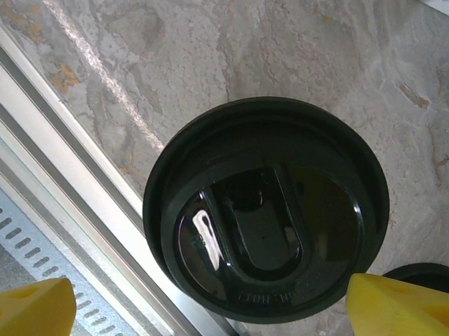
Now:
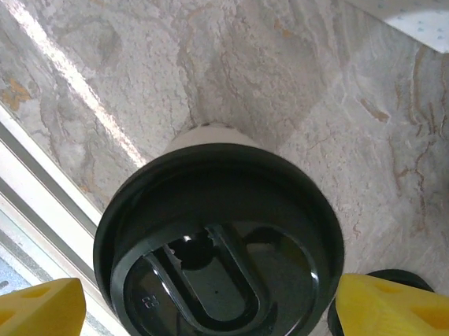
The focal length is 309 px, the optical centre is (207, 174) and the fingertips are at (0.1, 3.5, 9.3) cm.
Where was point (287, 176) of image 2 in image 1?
[336, 131]
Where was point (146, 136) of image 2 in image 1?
[185, 119]
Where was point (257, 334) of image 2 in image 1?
[294, 289]
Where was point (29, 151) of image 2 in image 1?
[74, 133]
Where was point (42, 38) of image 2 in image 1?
[91, 25]
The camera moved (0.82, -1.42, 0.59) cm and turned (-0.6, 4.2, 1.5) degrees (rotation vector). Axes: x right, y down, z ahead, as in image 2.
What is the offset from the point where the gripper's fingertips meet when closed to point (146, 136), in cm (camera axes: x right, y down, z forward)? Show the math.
In image 1: (185, 119)
Lens distortion: small
Corrected for the turn = (185, 119) rotated by (0.6, -4.2, -1.5) degrees = (161, 116)
Shift in y = 116 − 136 = -20 px
Pixels from centre = 116 − 174 = -58 px
Depth = (focal length × move down − pixels from centre × move ahead) / shift = (309 × (-1.42) − (-58) × 0.59) / (-20) = (-438.78 − (-34.22)) / (-20) = -404.56 / (-20) = 20.2 cm
Right of the camera = (x − centre x) × depth / focal length = (146 − 207) × 20.2 / 309 = -4.0 cm
Down from the camera = (y − centre y) × depth / focal length = (136 − 174) × 20.2 / 309 = -2.5 cm
From the fingertips = (right, down, depth) − fingertips = (-4.0, -2.5, 20.2) − (0.1, 3.5, 9.3) = (-4.1, -6.0, 10.9) cm
Between the fingers? no
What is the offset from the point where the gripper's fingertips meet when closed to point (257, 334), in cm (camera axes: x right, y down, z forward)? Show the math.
In image 1: (294, 289)
Lens distortion: small
Corrected for the turn = (294, 289) rotated by (0.6, -4.2, -1.5) degrees = (273, 281)
Shift in y = 281 − 334 = -53 px
Pixels from centre = 281 − 174 = 107 px
Depth = (focal length × move down − pixels from centre × move ahead) / shift = (309 × (-1.42) − 107 × 0.59) / (-53) = (-438.78 − 63.13) / (-53) = -501.91 / (-53) = 9.5 cm
Right of the camera = (x − centre x) × depth / focal length = (257 − 207) × 9.5 / 309 = 1.5 cm
Down from the camera = (y − centre y) × depth / focal length = (334 − 174) × 9.5 / 309 = 4.9 cm
From the fingertips = (right, down, depth) − fingertips = (1.5, 4.9, 9.5) − (0.1, 3.5, 9.3) = (1.4, 1.4, 0.2) cm
Between the fingers? maybe
